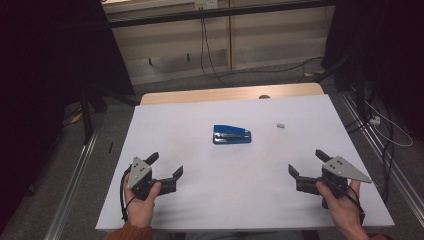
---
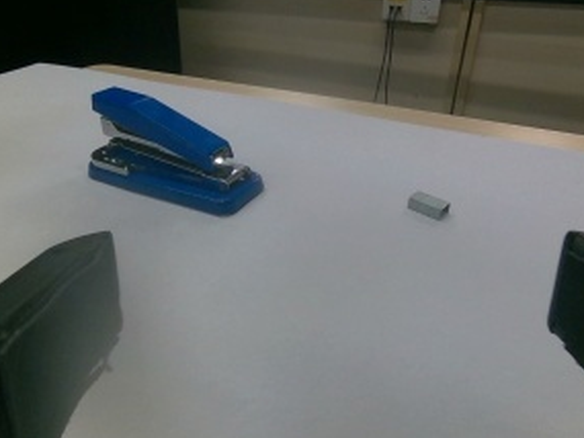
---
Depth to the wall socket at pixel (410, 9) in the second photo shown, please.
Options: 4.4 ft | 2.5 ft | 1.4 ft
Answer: 4.4 ft
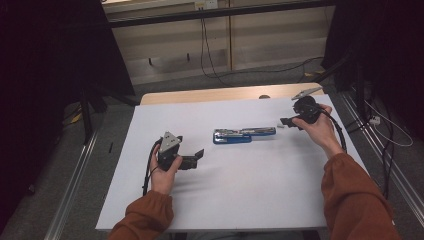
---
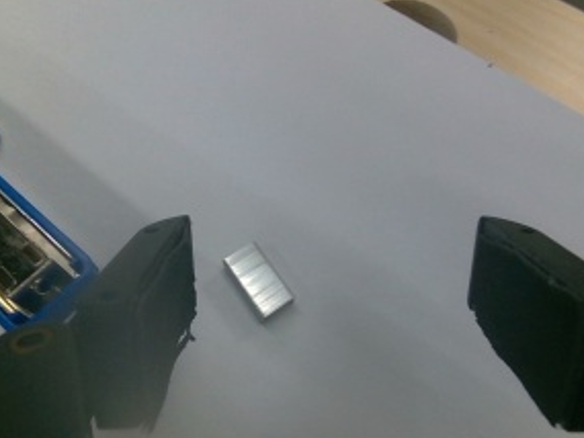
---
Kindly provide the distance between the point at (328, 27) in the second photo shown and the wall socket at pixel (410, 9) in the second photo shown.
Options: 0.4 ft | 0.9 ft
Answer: 0.9 ft
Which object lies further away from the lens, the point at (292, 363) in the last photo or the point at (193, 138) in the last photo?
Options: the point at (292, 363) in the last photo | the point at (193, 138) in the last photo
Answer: the point at (193, 138) in the last photo
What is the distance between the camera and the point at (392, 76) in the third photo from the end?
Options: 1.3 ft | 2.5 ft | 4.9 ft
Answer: 4.9 ft
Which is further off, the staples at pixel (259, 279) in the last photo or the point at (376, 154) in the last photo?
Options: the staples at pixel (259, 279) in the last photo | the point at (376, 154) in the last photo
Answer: the point at (376, 154) in the last photo
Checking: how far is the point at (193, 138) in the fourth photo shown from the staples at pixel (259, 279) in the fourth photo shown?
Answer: 0.2 ft
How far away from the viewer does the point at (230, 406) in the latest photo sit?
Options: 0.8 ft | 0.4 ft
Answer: 0.4 ft
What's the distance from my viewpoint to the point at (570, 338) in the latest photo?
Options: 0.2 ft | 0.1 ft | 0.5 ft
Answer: 0.2 ft
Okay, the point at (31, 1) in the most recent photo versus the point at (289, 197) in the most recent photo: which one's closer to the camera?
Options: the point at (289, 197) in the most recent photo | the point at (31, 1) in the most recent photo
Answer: the point at (289, 197) in the most recent photo
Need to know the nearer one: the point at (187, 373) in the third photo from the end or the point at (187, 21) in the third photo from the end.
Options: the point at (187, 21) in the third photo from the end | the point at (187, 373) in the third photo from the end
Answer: the point at (187, 373) in the third photo from the end
